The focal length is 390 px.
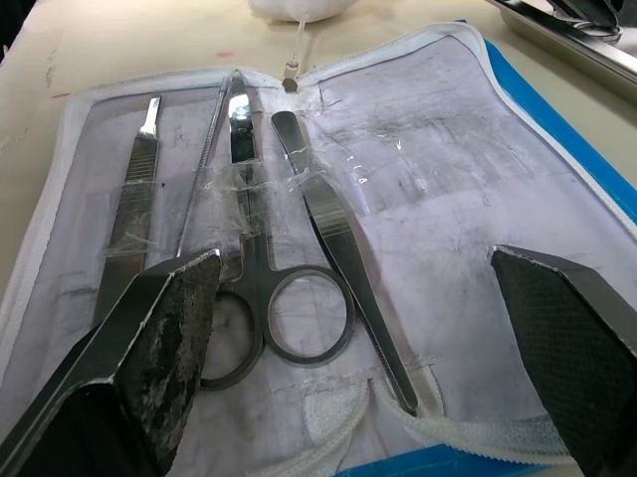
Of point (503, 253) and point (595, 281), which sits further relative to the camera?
point (503, 253)

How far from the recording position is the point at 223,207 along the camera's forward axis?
11.6 cm

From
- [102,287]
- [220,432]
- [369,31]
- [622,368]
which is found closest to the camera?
[622,368]

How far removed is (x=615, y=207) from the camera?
0.11m

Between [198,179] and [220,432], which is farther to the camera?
[198,179]

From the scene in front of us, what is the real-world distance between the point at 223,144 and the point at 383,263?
0.238 ft

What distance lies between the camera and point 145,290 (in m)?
0.07

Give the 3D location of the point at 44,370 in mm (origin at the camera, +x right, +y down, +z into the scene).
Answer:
(-62, 31, 88)

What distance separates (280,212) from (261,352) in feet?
0.14

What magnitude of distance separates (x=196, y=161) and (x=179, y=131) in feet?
0.07

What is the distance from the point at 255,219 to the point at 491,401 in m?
0.07

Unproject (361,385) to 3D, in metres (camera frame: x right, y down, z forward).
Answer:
(0.010, 0.033, 0.085)

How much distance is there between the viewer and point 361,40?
195 mm

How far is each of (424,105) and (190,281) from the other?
0.11 meters

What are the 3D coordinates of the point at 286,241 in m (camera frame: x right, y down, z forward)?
(-0.009, 0.002, 0.111)

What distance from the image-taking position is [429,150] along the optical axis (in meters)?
0.13

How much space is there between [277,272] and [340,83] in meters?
0.09

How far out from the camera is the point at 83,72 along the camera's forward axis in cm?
19.5

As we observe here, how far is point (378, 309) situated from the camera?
9.6 centimetres

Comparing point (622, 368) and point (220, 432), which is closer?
point (622, 368)

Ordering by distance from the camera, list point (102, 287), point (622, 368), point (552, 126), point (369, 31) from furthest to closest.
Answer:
point (369, 31) → point (552, 126) → point (102, 287) → point (622, 368)

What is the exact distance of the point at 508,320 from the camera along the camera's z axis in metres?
0.09

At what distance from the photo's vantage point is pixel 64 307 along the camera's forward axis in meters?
0.10
